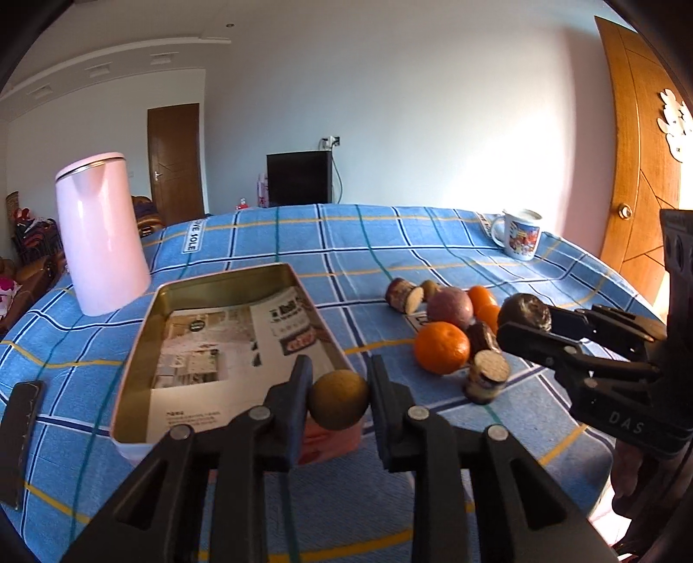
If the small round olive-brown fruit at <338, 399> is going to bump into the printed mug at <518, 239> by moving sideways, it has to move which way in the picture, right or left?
Right.
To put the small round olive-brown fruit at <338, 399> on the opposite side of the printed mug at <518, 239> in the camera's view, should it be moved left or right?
Right.
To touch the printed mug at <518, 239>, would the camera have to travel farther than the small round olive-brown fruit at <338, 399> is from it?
Yes.
